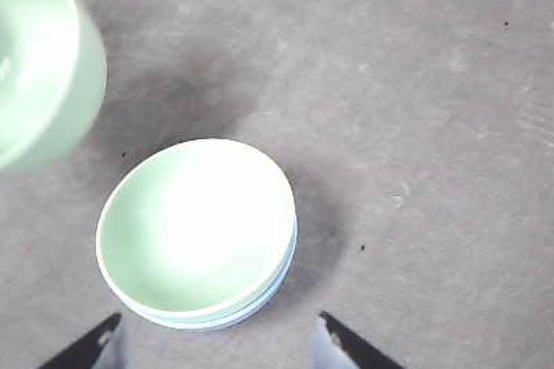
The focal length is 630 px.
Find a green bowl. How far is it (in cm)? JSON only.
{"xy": [199, 223], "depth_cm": 47.3}
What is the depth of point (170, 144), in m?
0.531
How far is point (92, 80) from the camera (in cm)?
41.6
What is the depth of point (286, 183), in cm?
41.4
